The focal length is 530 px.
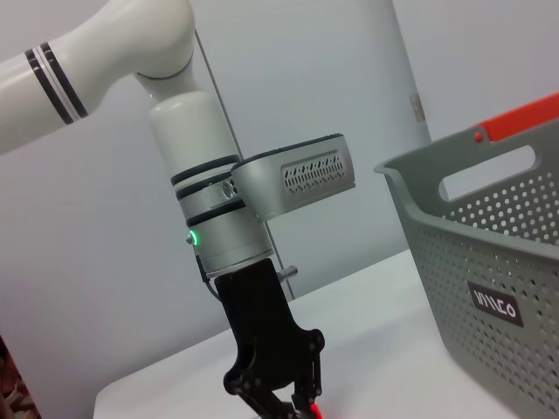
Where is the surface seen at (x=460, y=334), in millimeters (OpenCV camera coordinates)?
(149, 105, 451)

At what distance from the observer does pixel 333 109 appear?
0.819 metres

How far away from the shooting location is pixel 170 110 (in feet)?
1.389

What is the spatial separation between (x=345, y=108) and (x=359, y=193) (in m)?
0.137

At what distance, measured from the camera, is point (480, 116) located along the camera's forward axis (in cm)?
69.6

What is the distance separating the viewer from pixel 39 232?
752 millimetres

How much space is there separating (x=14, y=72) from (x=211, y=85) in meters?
0.409

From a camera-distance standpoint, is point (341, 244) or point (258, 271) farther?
point (341, 244)

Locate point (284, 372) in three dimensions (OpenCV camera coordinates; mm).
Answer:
(0, 128, 421)

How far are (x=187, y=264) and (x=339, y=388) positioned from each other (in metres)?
0.361

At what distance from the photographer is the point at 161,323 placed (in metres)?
0.814

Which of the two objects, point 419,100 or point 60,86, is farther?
point 419,100

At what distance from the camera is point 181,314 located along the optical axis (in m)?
0.820

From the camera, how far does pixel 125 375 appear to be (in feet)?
2.640

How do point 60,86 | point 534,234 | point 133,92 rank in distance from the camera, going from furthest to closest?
1. point 133,92
2. point 534,234
3. point 60,86

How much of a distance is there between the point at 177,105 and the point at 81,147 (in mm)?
382

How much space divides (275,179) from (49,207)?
19.15 inches

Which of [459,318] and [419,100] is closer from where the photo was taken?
[459,318]

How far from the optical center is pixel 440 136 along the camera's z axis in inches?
31.03

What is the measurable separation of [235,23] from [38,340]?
1.769 ft

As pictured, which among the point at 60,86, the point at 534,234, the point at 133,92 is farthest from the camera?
the point at 133,92

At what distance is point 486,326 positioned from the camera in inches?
15.31

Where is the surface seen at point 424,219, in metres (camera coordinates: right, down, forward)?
(0.108, 0.006, 0.407)
